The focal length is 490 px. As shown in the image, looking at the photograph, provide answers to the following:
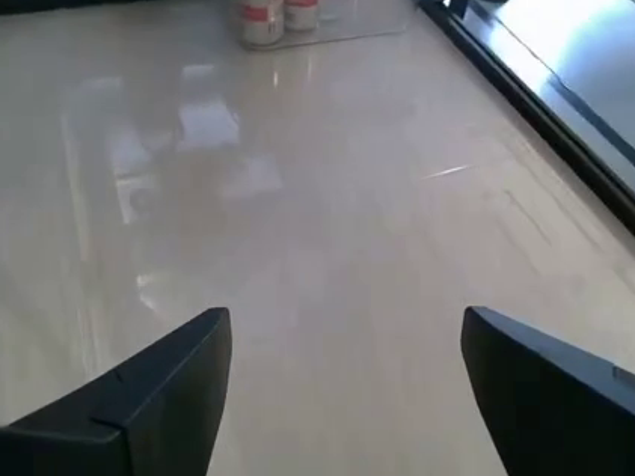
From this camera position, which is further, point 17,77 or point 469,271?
point 17,77

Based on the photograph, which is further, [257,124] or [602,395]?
[257,124]

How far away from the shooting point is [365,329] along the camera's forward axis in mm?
374

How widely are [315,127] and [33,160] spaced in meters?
0.273

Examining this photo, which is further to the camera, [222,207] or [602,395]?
[222,207]

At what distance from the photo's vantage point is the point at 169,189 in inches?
17.31

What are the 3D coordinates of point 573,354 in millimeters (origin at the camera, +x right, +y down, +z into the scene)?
(42, 19, 80)

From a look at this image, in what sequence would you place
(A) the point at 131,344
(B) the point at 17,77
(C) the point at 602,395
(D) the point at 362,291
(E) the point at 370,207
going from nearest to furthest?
(C) the point at 602,395, (A) the point at 131,344, (D) the point at 362,291, (E) the point at 370,207, (B) the point at 17,77

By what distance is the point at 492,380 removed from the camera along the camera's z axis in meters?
0.092

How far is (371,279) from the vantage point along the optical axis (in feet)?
1.315

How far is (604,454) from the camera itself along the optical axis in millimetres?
64

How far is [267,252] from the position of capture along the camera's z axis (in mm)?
408

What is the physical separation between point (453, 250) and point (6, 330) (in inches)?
14.04

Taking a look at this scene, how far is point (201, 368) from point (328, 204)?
370 millimetres

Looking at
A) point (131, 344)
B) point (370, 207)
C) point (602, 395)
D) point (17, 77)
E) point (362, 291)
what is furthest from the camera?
point (17, 77)

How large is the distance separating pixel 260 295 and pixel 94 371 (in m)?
0.129

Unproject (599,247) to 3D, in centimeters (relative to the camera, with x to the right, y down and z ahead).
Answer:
(25.4, 0.9, 44.3)

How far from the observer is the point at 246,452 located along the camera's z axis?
0.312m

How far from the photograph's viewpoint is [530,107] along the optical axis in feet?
1.779

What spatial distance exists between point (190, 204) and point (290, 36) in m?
0.289

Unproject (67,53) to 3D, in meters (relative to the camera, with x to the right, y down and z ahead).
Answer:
(-0.285, -0.210, 0.548)

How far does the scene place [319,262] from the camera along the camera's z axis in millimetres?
407

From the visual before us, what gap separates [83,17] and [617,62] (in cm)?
227.7
